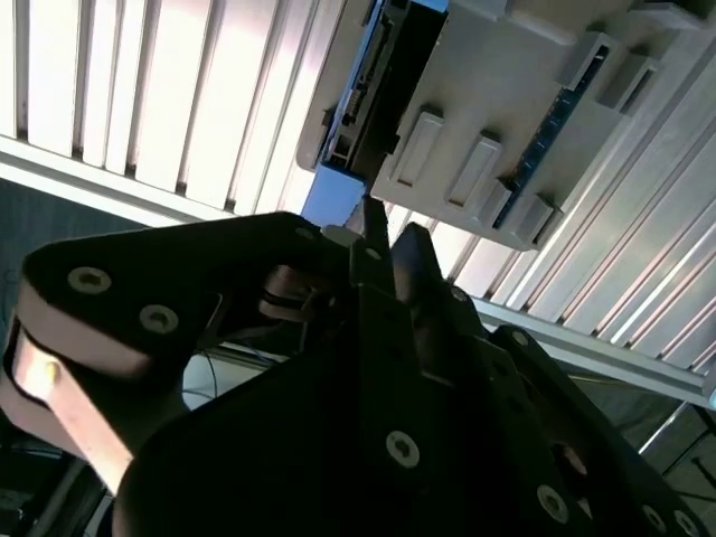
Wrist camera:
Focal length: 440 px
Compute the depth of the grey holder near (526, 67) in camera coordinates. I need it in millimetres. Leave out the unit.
292
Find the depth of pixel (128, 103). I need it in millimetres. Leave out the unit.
315
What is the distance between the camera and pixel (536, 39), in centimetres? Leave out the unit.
28.4
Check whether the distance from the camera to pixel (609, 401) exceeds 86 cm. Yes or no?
yes
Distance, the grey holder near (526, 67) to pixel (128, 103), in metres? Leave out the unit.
0.278
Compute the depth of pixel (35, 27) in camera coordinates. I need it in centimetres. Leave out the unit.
29.0
